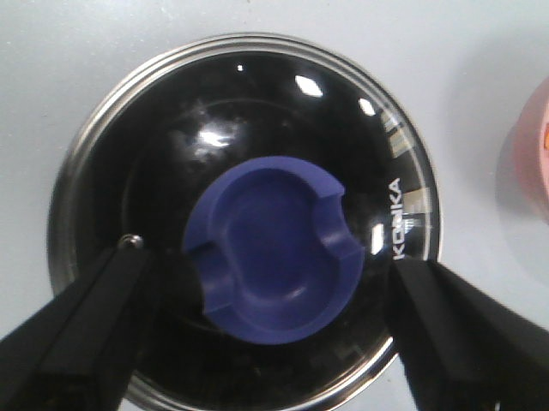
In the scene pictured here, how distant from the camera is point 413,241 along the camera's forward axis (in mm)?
204

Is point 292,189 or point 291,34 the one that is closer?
point 292,189

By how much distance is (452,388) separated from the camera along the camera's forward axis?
0.235 ft

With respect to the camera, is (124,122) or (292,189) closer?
(292,189)

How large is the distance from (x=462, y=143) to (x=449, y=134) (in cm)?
1.2

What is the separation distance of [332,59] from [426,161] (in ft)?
0.214

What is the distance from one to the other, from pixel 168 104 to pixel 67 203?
60 mm

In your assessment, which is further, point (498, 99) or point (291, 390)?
point (498, 99)

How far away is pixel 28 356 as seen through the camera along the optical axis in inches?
2.78

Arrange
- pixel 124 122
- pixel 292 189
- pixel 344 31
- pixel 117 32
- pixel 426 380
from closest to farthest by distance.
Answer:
1. pixel 426 380
2. pixel 292 189
3. pixel 124 122
4. pixel 117 32
5. pixel 344 31

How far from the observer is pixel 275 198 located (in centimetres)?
14.3

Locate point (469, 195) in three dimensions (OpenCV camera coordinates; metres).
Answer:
(0.138, 0.007, 0.301)

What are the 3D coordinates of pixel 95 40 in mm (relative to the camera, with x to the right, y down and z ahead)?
(-110, -90, 260)

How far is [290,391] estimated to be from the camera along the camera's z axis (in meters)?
0.192

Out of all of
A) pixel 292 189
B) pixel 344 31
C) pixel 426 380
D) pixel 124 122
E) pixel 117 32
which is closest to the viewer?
pixel 426 380

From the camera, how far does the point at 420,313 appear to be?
88 millimetres

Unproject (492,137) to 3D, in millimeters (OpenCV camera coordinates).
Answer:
(156, -35, 303)

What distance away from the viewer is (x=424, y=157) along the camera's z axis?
0.655 feet

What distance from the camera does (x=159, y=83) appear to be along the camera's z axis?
0.181m

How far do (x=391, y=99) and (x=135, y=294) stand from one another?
149mm

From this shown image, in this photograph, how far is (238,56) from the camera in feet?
0.609

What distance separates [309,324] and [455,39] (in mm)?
246

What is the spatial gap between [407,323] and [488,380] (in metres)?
0.025
